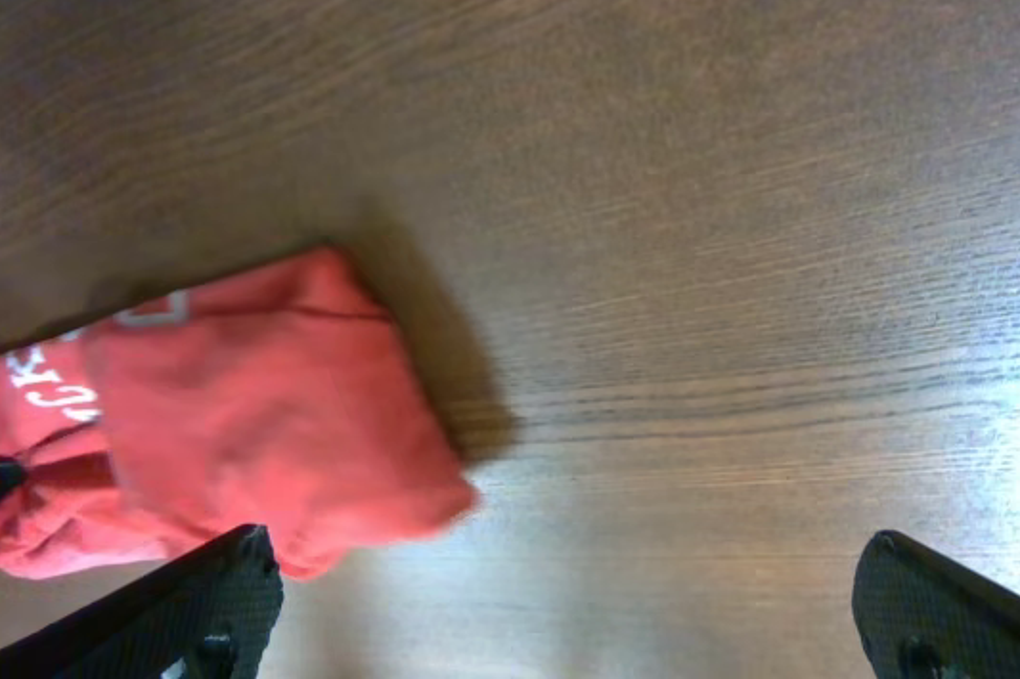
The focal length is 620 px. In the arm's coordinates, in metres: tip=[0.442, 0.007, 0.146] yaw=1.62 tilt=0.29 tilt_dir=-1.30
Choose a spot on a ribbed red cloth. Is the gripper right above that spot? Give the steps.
Ribbed red cloth: pixel (221, 412)
Where the gripper would land: (689, 237)
Offset right in the picture ≈ -0.195 m
Offset up in the picture ≈ -0.088 m
Picture right, in the arm's axes = (cos(yaw), sin(yaw)) = (cos(1.62), sin(1.62)) = (-0.049, 0.999)
Picture up, in the arm's axes = (-sin(yaw), cos(yaw)) = (-0.999, -0.049)
Move = offset right × picture right + offset up × picture up = -0.195 × (-0.049, 0.999) + (-0.088) × (-0.999, -0.049) = (0.097, -0.190) m
Goal = tip + move = (0.442, 0.007) + (0.097, -0.190) = (0.539, -0.183) m
Distance to move = √(0.097² + (-0.190)²) = 0.213 m
Lined up (within 0.02 m)? 0.213 ≥ 0.02, so no
